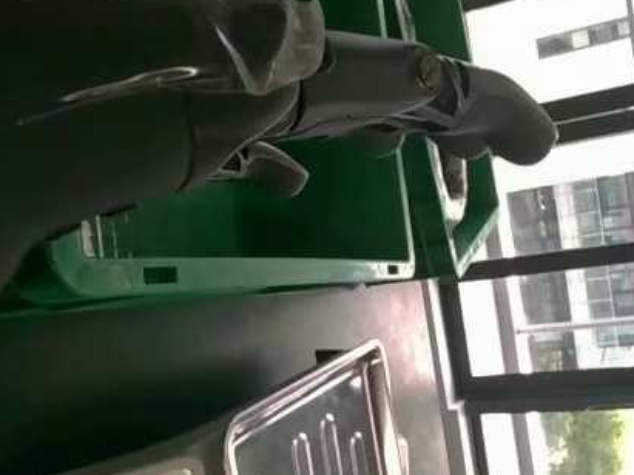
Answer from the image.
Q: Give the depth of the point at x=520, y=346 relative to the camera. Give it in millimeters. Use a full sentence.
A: The point at x=520, y=346 lies at roughly 2409mm from the camera.
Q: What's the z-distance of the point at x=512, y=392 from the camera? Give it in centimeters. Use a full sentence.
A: The range from the camera to the point at x=512, y=392 is 237.7cm.
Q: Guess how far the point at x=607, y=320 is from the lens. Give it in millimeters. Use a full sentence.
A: Looking through the camera, the point at x=607, y=320 is about 2260mm away.
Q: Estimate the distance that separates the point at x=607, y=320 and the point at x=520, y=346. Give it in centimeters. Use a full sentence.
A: Going straight from the point at x=607, y=320 to the point at x=520, y=346 covers 32.2cm.
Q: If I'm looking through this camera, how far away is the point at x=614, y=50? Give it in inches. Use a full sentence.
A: From where the picture was taken, the point at x=614, y=50 is about 90.4in away.
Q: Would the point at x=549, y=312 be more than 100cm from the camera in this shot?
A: Yes
